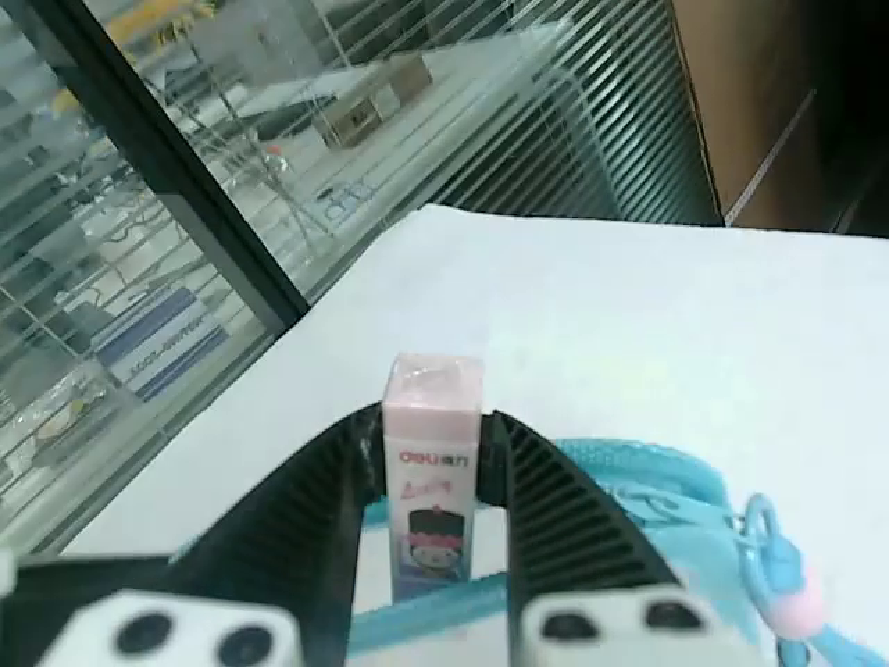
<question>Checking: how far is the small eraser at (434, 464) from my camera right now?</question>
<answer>Its depth is about 131 mm.</answer>
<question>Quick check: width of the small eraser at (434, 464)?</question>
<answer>Probably around 19 mm.</answer>
